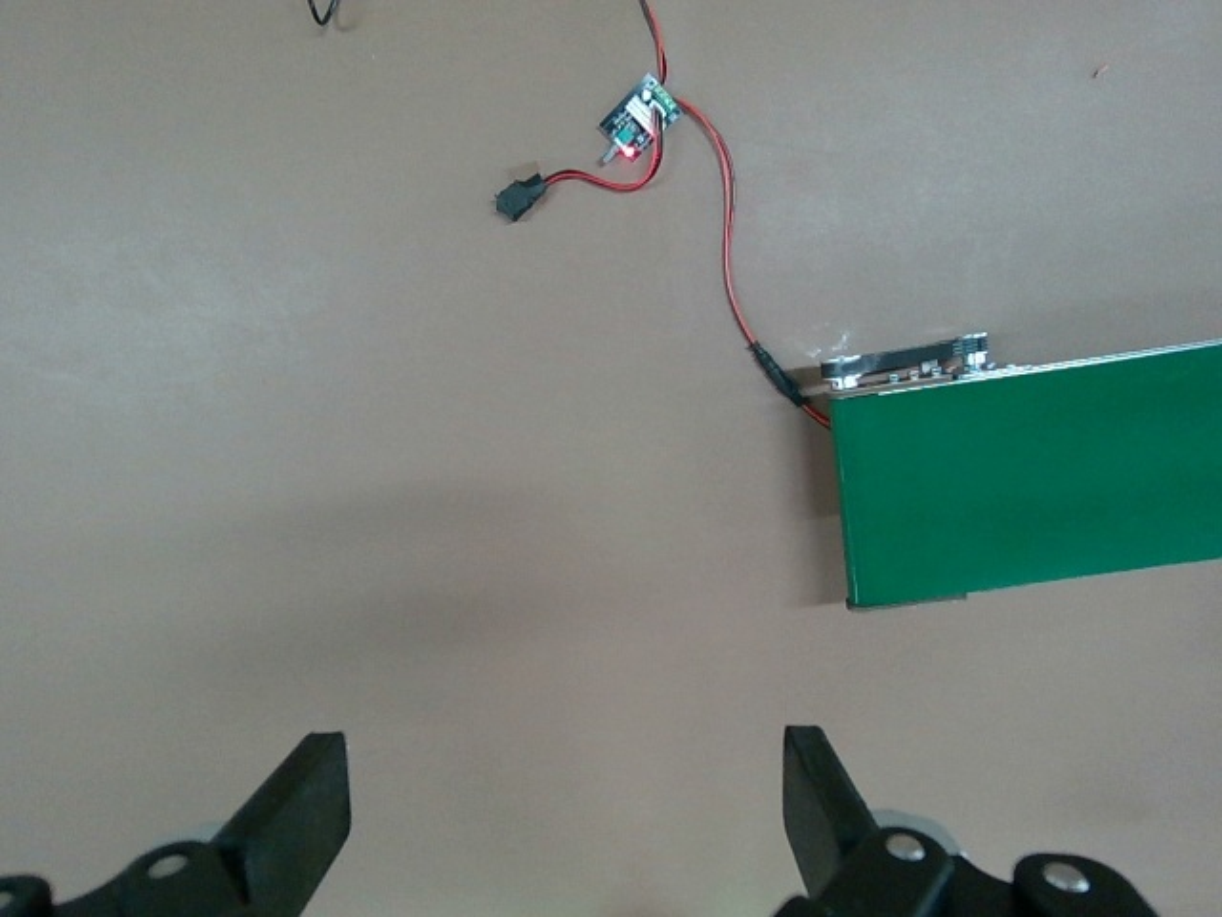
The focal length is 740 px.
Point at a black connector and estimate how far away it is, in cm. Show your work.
Pixel: (520, 195)
Opposite edges: (502, 213), (539, 177)
Apparent size = √((539 − 502)² + (213 − 177)²) = 52 px
Physical size ≈ 3.7 cm
Depth = focal length × physical size ÷ apparent size = 740 × 3.7 ÷ 52 = 52.7 cm
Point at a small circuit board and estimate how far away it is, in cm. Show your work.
Pixel: (631, 128)
Opposite edges: (604, 154), (667, 91)
Apparent size = √((667 − 604)² + (154 − 91)²) = 89 px
Physical size ≈ 6.1 cm
Depth = focal length × physical size ÷ apparent size = 740 × 6.1 ÷ 89 = 50.7 cm
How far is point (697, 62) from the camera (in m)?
0.521
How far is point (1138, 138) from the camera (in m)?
0.521
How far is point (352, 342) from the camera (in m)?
0.565
